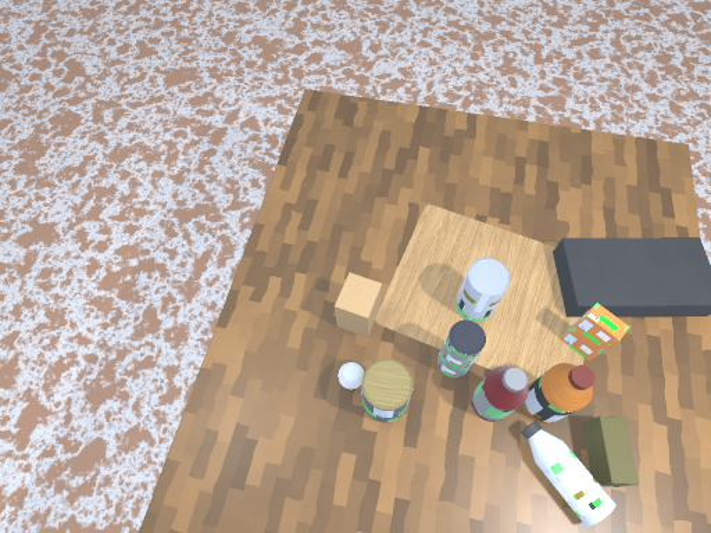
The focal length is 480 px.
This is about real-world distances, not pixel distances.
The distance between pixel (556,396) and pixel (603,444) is 11.6 centimeters.
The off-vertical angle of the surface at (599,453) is 1 degree.
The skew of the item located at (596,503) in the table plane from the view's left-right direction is 56 degrees.
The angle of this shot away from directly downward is 28 degrees.
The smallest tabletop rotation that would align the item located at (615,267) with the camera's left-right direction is 0 degrees.
